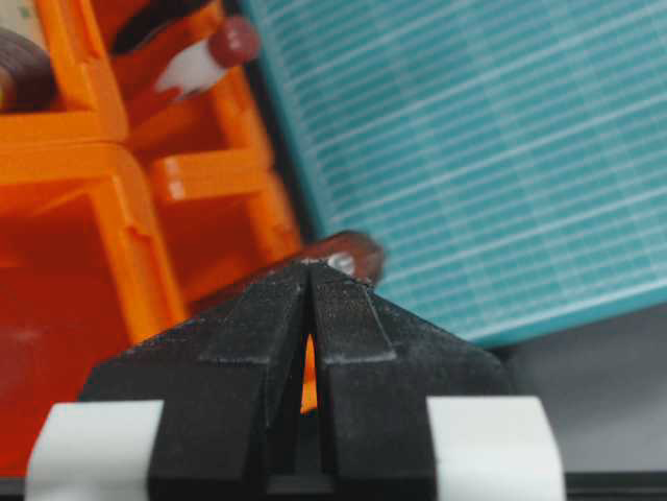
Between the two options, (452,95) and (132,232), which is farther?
(452,95)

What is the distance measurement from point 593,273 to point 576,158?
0.07m

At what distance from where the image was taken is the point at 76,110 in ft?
0.72

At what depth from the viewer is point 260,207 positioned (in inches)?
12.47

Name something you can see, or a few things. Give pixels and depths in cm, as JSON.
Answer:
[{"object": "rack", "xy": [105, 208], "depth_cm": 21.7}]

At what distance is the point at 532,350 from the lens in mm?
473

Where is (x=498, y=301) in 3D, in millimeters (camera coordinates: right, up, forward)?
(115, -36, 430)

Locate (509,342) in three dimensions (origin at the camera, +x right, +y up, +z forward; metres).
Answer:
(0.122, -0.063, 0.431)

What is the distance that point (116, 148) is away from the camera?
0.22 metres

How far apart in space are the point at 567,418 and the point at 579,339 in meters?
0.06

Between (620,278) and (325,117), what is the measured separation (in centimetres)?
22.1

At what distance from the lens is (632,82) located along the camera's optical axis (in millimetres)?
390

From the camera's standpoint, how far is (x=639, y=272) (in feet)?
1.30

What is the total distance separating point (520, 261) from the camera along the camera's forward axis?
1.390ft

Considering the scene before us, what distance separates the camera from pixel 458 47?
429mm

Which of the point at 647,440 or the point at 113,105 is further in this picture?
the point at 647,440

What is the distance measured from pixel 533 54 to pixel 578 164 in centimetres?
7.4

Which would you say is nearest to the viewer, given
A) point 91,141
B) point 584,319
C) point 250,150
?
point 91,141
